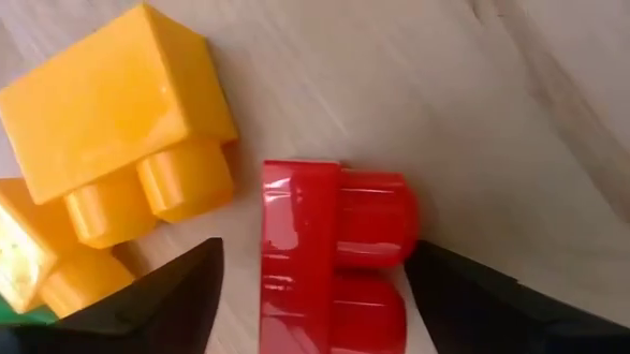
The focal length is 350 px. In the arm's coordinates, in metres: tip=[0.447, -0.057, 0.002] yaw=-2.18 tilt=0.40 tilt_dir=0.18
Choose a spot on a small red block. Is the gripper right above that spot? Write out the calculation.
Small red block: at (330, 273)
Where the gripper would land: (321, 256)
Error right in the image ≈ 0.007 m
Error up in the image ≈ 0.001 m
Image right, in the arm's axes = (cos(yaw), sin(yaw)) = (cos(-2.18), sin(-2.18)) = (-0.572, -0.820)
Image up, in the arm's axes = (-sin(yaw), cos(yaw)) = (0.820, -0.572)
Move = error right × image right + error up × image up = 0.007 × (-0.572, -0.820) + 0.001 × (0.820, -0.572) = (-0.003, -0.006) m
Goal = tip + move = (0.447, -0.057) + (-0.003, -0.006) = (0.444, -0.063) m
Distance to move = √((-0.003)² + (-0.006)²) = 0.007 m
Lined up (within 0.02 m)? 0.007 < 0.02, so yes
